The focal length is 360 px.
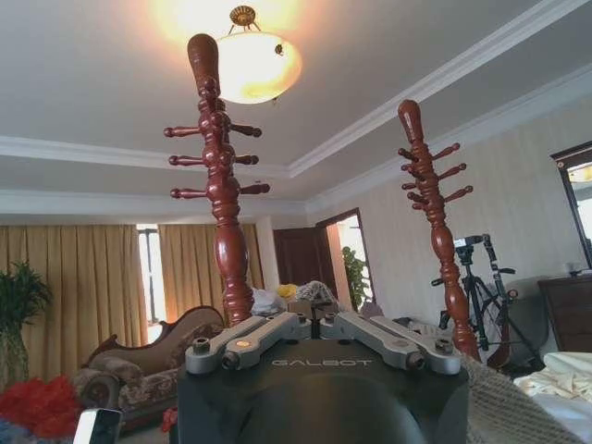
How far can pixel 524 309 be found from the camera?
2.95 m

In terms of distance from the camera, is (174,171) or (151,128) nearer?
(151,128)

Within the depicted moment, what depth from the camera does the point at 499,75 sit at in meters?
2.84

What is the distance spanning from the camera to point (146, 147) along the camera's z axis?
347.5 centimetres

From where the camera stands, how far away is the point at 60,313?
4248 millimetres

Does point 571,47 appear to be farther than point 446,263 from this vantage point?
Yes

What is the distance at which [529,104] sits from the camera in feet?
10.75

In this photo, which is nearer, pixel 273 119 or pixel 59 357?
pixel 273 119

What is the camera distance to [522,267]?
131.47 inches

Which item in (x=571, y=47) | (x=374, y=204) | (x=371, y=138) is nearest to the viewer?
(x=571, y=47)

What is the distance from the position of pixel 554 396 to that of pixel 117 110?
3082 mm

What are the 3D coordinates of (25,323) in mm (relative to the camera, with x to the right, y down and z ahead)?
(-2959, 1097, 3980)

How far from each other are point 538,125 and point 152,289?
15.975 feet

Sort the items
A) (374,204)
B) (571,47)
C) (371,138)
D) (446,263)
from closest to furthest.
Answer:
(446,263), (571,47), (371,138), (374,204)

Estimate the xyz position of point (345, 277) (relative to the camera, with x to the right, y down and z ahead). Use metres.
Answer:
(0.847, 0.843, 5.728)

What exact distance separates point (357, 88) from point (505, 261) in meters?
2.18

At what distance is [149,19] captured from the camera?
77.20 inches

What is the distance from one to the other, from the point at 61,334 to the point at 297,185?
11.171 ft

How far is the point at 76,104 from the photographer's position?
2.62 m

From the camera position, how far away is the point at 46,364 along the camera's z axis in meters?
4.04

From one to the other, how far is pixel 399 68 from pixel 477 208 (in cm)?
175.3

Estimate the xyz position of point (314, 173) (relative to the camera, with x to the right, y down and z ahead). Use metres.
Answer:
(0.290, -0.644, 4.559)

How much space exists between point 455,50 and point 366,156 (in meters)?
1.72
